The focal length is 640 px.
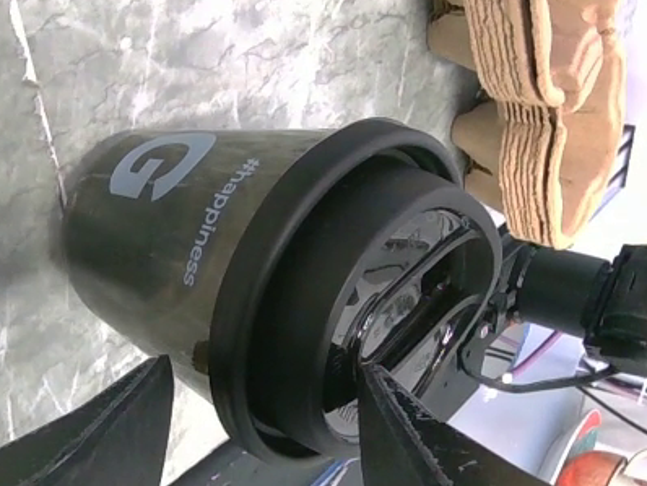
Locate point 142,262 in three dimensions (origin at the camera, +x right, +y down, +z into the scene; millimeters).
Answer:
(-43, 5, 151)

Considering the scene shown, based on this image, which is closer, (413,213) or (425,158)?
(413,213)

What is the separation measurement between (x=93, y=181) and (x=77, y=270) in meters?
0.026

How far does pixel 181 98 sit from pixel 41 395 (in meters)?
0.111

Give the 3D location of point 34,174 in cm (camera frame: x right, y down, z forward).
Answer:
(-8.5, -2.0, 18.5)

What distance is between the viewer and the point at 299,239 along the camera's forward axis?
0.132m

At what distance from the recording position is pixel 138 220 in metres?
0.158

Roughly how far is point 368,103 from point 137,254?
18.5 cm

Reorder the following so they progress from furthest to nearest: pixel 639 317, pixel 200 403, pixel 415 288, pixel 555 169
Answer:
pixel 639 317 → pixel 555 169 → pixel 200 403 → pixel 415 288

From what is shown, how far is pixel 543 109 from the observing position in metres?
0.326

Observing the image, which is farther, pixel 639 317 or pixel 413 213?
pixel 639 317

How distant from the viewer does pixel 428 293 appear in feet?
0.540

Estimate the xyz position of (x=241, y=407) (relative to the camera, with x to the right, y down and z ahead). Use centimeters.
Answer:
(-1.7, 3.4, 13.1)

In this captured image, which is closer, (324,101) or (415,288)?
(415,288)

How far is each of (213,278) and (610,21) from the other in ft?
0.979

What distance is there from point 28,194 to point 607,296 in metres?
0.402

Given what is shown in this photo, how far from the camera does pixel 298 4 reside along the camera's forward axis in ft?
0.845

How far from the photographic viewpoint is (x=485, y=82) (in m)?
0.310

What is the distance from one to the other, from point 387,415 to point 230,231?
0.051m

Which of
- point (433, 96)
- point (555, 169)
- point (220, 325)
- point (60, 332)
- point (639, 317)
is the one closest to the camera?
point (220, 325)

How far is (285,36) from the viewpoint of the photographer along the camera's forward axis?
0.842ft

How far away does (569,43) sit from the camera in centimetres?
32.4

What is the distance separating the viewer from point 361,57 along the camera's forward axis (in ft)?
0.980
